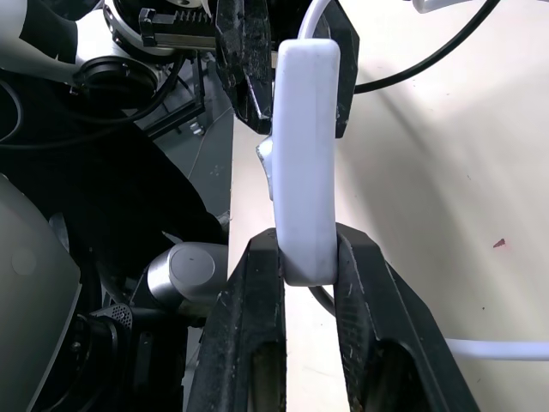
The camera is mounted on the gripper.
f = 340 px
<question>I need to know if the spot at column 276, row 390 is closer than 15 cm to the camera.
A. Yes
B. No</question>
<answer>A</answer>
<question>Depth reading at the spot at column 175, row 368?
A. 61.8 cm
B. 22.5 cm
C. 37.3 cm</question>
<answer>C</answer>
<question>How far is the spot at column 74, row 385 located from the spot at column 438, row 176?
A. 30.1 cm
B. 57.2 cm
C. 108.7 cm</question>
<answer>A</answer>
